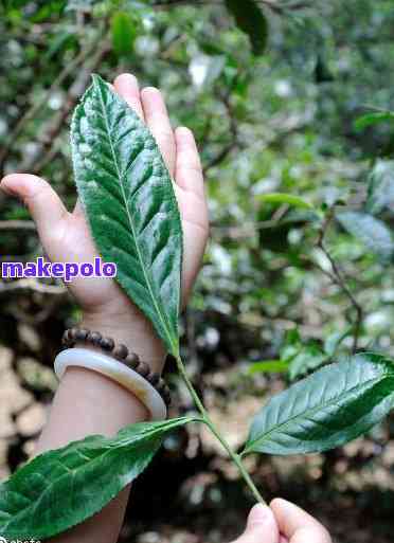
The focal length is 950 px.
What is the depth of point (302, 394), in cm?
52.9
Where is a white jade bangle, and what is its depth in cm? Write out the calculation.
Pixel: (113, 375)
Edges: (63, 350), (166, 409)
Apparent size = √((166 - 63)² + (409 - 350)²) = 119 px
Physical size ≈ 7.0 cm
Distance = focal length × physical size / apparent size = 950 × 7.0 / 119 = 55.9 cm
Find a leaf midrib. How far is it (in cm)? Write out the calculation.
Pixel: (131, 224)
Edges: (95, 83), (174, 354)
Apparent size = √((174 - 95)² + (354 - 83)²) = 282 px
Physical size ≈ 16.1 cm
Distance = focal length × physical size / apparent size = 950 × 16.1 / 282 = 54.2 cm
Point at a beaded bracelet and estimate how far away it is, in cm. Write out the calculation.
Pixel: (119, 356)
Edges: (69, 328), (169, 392)
Apparent size = √((169 - 69)² + (392 - 328)²) = 119 px
Physical size ≈ 7.0 cm
Distance = focal length × physical size / apparent size = 950 × 7.0 / 119 = 55.9 cm
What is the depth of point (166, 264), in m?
0.548
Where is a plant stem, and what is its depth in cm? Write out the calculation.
Pixel: (217, 432)
Edges: (176, 357), (264, 504)
Apparent size = √((264 - 176)² + (504 - 357)²) = 171 px
Physical size ≈ 9.2 cm
Distance = focal length × physical size / apparent size = 950 × 9.2 / 171 = 51.1 cm
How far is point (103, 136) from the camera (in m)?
0.558
